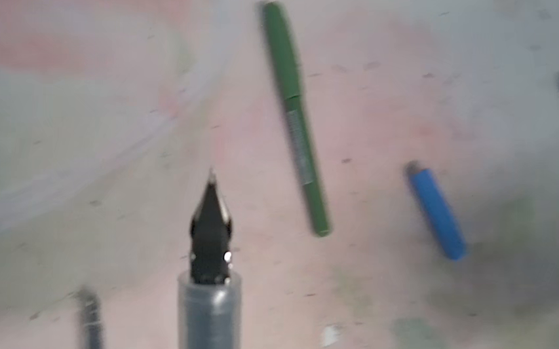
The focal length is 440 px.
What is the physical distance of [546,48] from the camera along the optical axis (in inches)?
16.30

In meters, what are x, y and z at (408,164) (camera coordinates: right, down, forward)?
(0.083, -0.002, 0.323)

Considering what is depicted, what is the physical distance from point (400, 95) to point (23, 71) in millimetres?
240

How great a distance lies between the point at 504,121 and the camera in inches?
14.63

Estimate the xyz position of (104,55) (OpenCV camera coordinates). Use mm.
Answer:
(-102, -62, 261)

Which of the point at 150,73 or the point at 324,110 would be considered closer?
the point at 150,73

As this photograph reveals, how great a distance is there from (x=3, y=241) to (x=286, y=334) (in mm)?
160

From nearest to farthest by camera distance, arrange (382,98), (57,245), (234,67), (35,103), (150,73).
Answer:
(57,245)
(35,103)
(150,73)
(234,67)
(382,98)

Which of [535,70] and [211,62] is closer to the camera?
[211,62]

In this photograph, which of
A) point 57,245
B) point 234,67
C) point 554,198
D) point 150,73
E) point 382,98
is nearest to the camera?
point 57,245

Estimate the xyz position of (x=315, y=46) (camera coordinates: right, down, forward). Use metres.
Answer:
(0.019, -0.073, 0.324)

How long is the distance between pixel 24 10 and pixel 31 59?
0.088ft

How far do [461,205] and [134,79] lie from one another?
22.9cm

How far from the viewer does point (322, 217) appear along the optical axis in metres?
0.276

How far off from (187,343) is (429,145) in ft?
0.994

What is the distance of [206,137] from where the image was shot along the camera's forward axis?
0.269 meters

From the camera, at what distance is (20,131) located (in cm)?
22.6

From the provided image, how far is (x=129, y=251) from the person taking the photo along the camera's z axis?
227 mm

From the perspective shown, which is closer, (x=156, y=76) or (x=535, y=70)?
(x=156, y=76)

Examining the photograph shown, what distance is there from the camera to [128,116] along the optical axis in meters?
0.254

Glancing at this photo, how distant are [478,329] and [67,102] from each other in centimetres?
28.8

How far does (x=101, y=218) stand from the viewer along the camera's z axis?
22.7 cm

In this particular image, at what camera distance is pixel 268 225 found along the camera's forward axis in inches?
10.46
